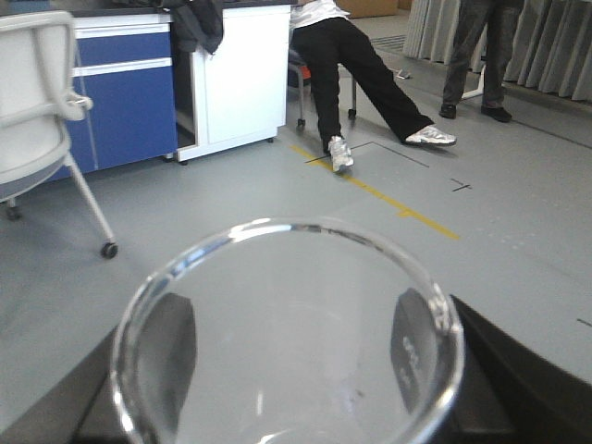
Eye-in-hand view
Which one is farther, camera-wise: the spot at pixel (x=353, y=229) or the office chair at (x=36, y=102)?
That would be the office chair at (x=36, y=102).
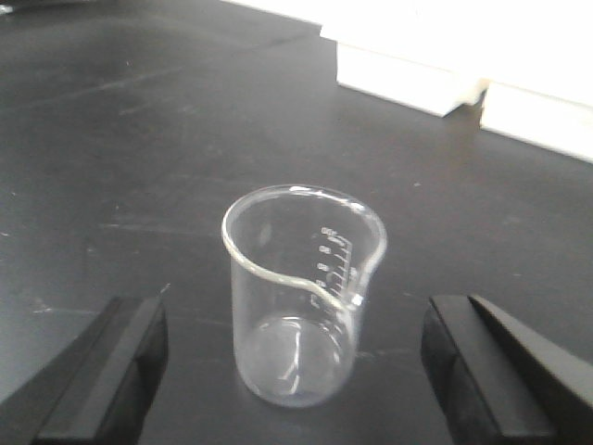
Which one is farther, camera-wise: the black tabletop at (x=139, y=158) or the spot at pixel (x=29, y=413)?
That would be the black tabletop at (x=139, y=158).
